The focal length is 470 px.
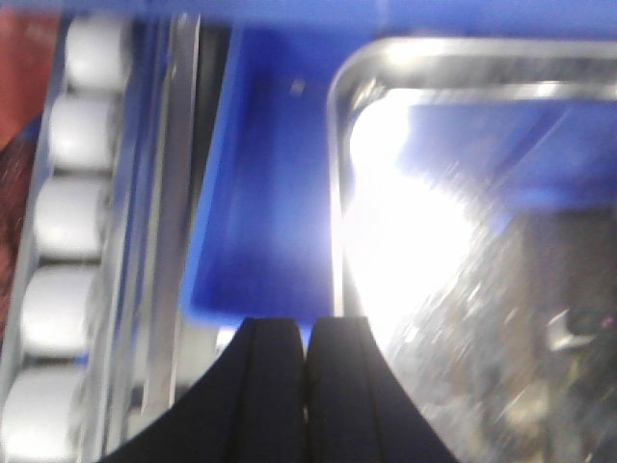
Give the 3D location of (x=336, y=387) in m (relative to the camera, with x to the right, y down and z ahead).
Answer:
(0.007, 0.032, 0.087)

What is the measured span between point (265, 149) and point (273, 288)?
0.239 metres

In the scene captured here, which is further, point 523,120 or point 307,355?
point 523,120

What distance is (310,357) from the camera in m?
0.097

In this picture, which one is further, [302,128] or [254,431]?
[302,128]

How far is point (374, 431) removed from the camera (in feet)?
0.248

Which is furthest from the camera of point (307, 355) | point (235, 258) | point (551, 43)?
point (235, 258)

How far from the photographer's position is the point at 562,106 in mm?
271

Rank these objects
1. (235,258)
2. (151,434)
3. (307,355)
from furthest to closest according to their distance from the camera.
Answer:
(235,258), (307,355), (151,434)

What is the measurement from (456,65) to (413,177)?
0.070m

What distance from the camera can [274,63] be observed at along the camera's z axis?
0.792 metres

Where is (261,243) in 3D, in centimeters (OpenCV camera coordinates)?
(-5.5, 5.3, 72.9)

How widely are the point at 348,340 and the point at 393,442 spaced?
3.0 centimetres

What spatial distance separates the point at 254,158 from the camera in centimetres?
78.0

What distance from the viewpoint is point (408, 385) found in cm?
27.8

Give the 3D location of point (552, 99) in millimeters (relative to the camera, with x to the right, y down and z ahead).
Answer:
(142, -60, 268)

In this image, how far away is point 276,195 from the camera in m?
0.767

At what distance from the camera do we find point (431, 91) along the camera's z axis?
26.6cm

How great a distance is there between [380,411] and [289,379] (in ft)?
0.059

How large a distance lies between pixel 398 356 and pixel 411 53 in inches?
6.59

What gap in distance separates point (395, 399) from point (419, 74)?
210 mm

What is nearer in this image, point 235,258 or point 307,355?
point 307,355

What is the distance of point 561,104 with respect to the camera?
270 millimetres
